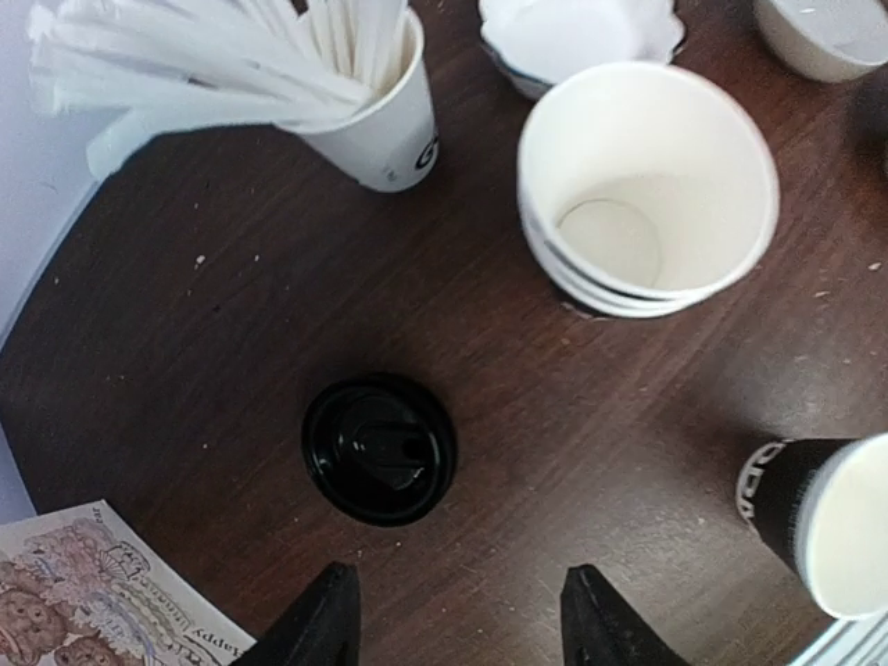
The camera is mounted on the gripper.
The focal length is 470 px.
gap between jaw tips and the round black plastic lid at pixel (x=379, y=448)? Reply in plain English.
Close to 18.0 centimetres.
